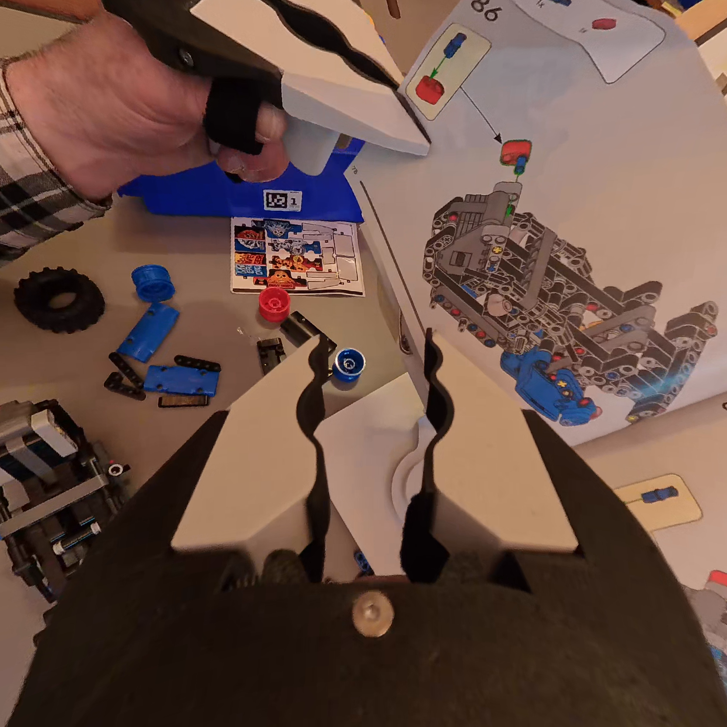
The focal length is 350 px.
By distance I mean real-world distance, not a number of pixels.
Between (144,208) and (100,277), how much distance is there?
93mm

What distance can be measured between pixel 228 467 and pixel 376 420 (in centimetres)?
27.9

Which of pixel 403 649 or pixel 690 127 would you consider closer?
pixel 403 649

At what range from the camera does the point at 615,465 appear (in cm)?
13.5

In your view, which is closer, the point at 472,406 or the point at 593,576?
the point at 593,576

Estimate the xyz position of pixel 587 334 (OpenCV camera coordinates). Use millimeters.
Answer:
(86, -11, 131)

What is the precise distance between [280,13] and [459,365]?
15.9cm

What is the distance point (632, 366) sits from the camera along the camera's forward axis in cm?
12.5

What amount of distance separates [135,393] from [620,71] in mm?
359

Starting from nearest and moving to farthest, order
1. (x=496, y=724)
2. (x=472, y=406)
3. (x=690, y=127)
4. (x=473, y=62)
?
1. (x=496, y=724)
2. (x=472, y=406)
3. (x=690, y=127)
4. (x=473, y=62)

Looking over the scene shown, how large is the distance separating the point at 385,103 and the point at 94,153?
0.569 feet

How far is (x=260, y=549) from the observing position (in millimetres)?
63

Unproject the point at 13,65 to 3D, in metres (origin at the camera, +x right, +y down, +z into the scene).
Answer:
(-0.181, -0.155, 0.194)

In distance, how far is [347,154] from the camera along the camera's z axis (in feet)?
1.127

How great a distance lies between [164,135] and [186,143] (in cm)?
1.5

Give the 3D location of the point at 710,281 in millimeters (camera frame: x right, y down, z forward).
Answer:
(117, -27, 114)

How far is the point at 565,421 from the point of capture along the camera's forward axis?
0.135 m

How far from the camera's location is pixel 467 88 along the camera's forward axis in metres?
0.144

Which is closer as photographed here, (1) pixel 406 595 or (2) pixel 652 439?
(1) pixel 406 595

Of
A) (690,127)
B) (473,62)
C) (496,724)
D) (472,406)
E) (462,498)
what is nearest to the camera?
(496,724)

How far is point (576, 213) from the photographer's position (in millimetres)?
131

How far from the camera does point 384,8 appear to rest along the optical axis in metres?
0.614

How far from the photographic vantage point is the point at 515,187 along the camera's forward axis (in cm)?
14.1
